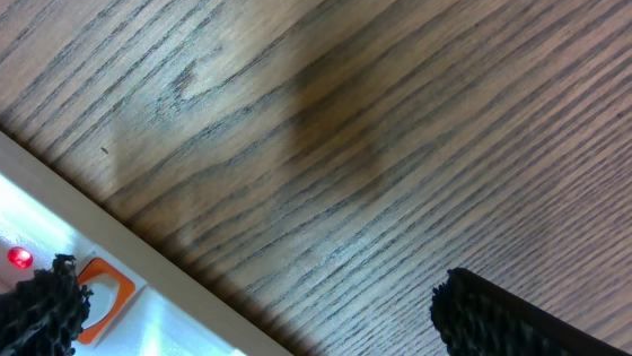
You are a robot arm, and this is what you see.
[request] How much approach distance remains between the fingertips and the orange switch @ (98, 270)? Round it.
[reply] Approx. 0.01 m.
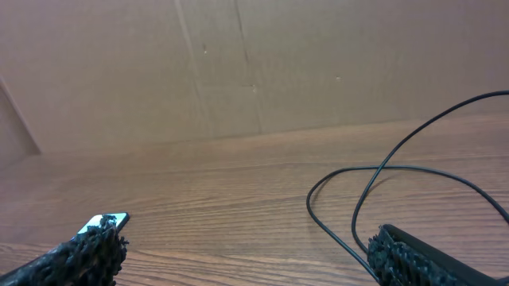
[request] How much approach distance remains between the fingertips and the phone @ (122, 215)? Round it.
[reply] Approx. 0.28 m.
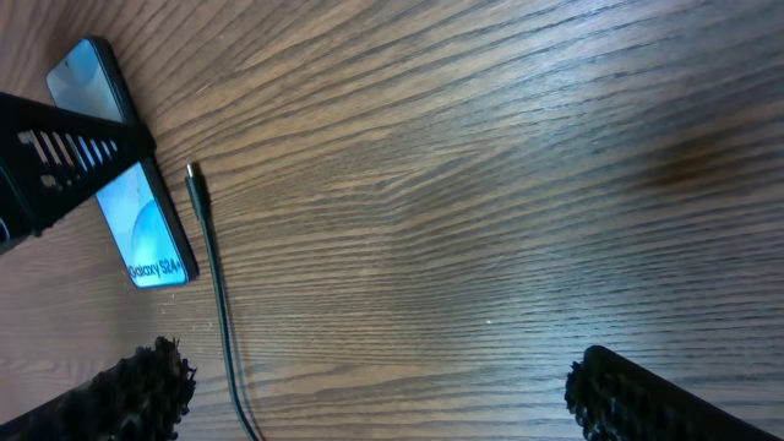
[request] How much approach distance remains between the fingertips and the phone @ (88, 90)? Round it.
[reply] Approx. 0.18 m.
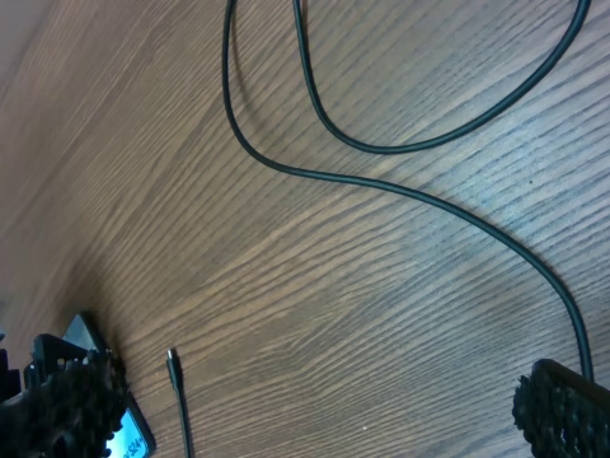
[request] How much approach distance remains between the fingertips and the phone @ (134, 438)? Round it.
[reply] Approx. 0.18 m.
